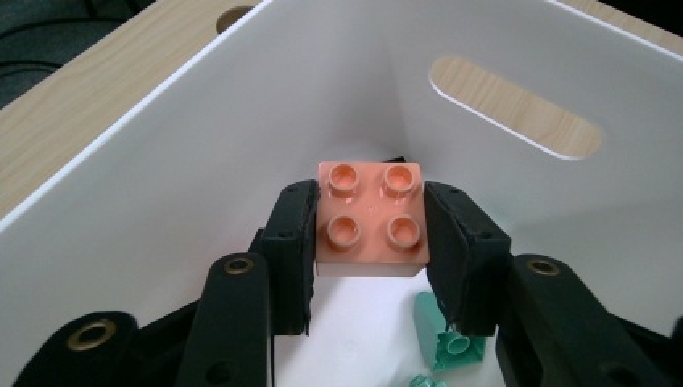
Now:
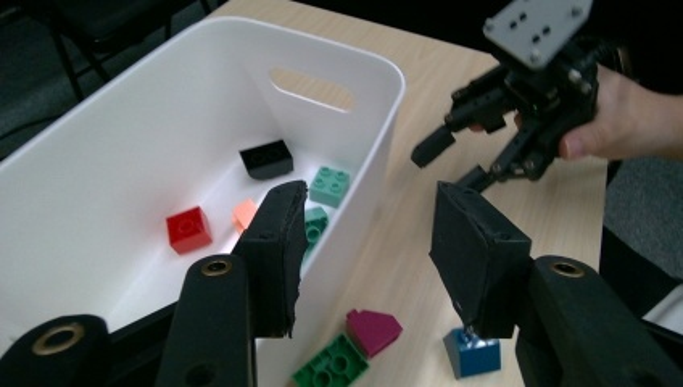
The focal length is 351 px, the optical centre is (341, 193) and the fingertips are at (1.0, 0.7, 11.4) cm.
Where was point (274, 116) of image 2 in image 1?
[406, 124]
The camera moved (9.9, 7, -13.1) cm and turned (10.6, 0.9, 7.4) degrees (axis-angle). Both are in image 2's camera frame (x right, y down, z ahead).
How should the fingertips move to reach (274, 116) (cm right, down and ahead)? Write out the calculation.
Same point in image 1: (406, 124)
Lens distortion: small
With the camera's turn undone = (406, 124) rotated by (-10.6, -0.9, -7.4) degrees = (394, 183)
Disparity in x = 394 - 274 = 120 px
Pixels from centre = 394 - 341 = 53 px
Depth = (focal length * move right - pixels from centre * move ahead) / disparity = (351 * 9.9 - 53 * (-13.1)) / 120 = (3474.9 - (-694.3)) / 120 = 4169.2 / 120 = 34.7 cm
Right of the camera = (x - centre x) * depth / focal length = (274 - 341) * 34.7 / 351 = -6.6 cm
Down from the camera = (y - centre y) * depth / focal length = (116 - 193) * 34.7 / 351 = -7.6 cm
From the fingertips = (right, down, depth) - fingertips = (-6.6, -7.6, 34.7) - (1.0, 0.7, 11.4) = (-7.6, -8.3, 23.3) cm
Between the fingers? no
